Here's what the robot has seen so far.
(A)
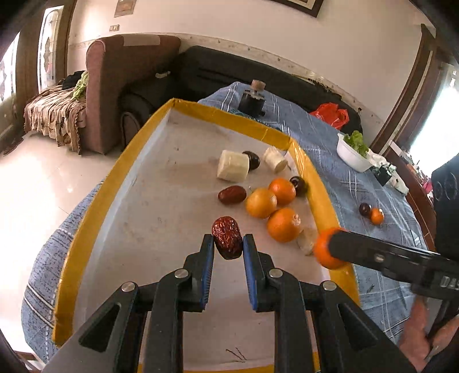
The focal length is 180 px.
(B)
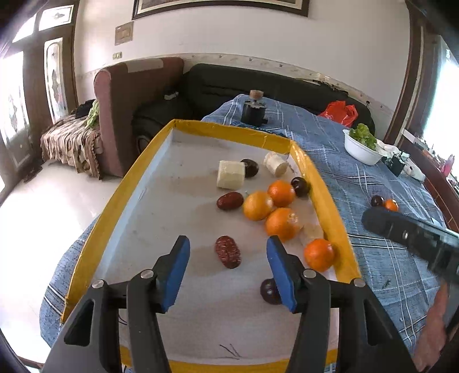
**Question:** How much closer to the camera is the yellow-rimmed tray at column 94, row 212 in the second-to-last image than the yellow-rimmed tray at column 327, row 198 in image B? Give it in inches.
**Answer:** 3.9 inches

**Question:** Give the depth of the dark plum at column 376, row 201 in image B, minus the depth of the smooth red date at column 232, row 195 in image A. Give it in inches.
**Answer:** 2.6 inches

